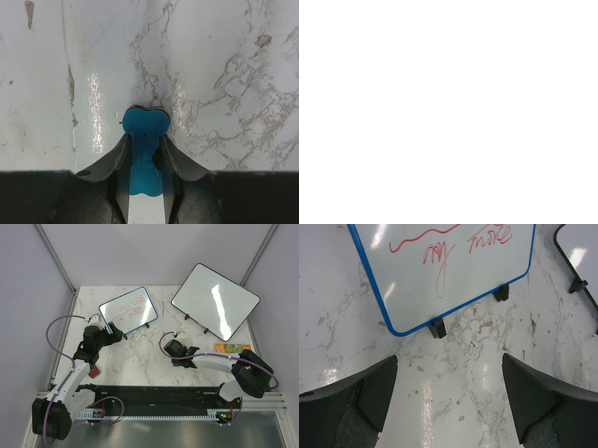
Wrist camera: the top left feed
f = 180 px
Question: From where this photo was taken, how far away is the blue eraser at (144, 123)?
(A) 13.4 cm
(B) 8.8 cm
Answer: A

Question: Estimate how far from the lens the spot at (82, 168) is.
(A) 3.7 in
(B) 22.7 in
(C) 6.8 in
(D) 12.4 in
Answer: C

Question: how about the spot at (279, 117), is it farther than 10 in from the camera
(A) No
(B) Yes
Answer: A

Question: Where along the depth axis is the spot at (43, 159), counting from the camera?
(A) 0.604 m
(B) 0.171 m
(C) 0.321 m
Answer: B

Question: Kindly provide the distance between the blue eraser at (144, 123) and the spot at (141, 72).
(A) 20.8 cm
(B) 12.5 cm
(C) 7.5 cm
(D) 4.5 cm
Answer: D

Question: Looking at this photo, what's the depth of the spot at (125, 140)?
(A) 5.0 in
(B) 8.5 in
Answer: A

